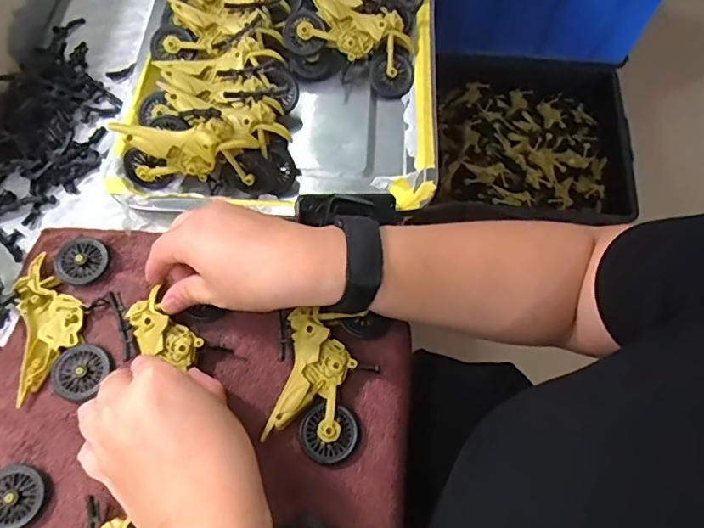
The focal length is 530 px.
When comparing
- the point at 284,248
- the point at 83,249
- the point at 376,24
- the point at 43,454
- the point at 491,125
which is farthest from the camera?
the point at 491,125

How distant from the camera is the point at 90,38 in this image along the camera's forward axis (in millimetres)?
505

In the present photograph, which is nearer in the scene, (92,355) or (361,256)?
(361,256)

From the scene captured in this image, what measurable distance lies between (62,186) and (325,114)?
227 mm

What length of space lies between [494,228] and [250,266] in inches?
6.62

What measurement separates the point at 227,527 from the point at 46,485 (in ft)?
0.54

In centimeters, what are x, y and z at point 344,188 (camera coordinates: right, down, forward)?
(-0.6, -6.3, 43.6)

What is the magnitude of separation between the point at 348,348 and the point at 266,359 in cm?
5.8

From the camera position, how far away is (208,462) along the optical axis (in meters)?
0.25

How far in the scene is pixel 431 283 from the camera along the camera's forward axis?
0.33m

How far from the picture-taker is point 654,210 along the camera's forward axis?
1.86 metres

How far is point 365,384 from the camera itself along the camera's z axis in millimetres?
361

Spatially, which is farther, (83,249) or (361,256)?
(83,249)

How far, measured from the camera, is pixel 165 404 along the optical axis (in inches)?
10.31

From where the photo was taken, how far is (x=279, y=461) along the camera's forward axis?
332mm

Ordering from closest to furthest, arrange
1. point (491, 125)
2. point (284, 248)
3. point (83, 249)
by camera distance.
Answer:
point (284, 248) → point (83, 249) → point (491, 125)

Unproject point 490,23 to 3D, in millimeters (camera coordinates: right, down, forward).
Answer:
(294, -511, 1116)

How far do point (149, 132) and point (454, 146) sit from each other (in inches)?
33.97

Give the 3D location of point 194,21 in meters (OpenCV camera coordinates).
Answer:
(-0.135, -0.208, 0.451)

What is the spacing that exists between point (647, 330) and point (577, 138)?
3.345ft

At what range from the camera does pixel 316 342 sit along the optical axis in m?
0.35

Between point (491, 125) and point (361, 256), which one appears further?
point (491, 125)

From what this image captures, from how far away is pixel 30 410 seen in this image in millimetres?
349
